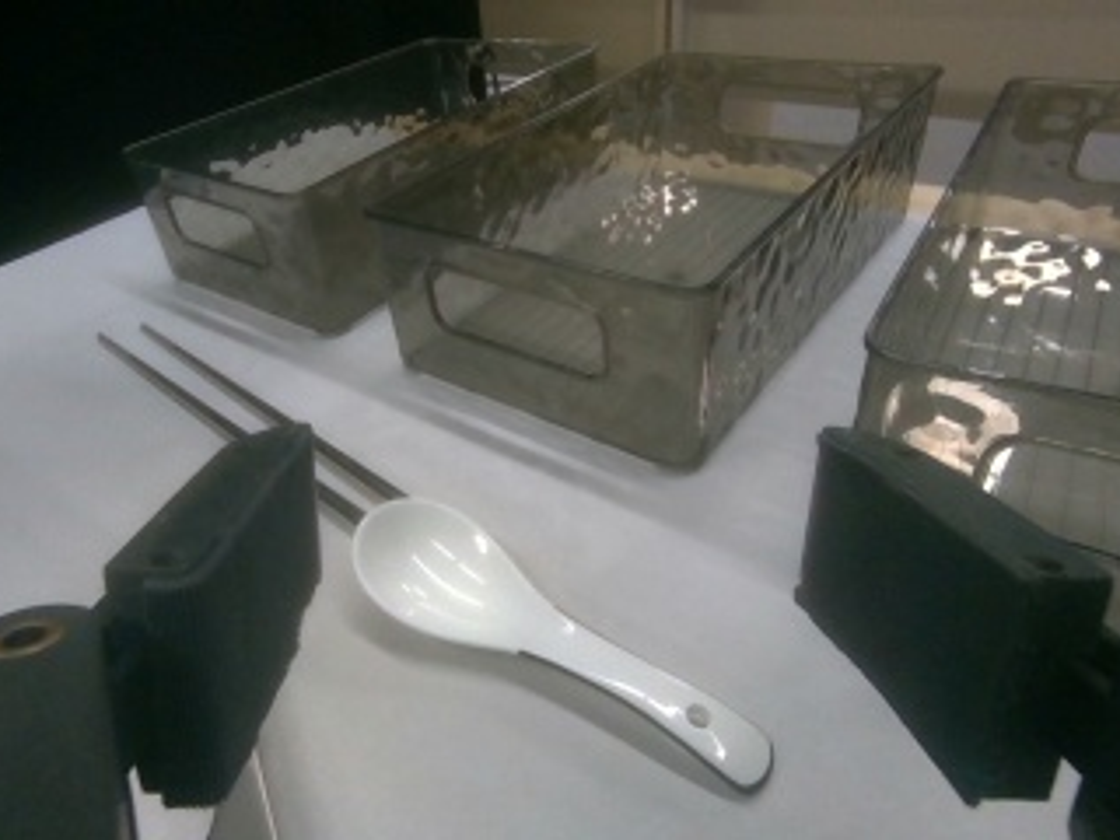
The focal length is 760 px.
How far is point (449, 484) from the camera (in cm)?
28.8
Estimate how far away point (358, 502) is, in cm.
28.7
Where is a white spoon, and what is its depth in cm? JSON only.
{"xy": [439, 575], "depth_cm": 24.6}
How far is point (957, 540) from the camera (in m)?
0.07
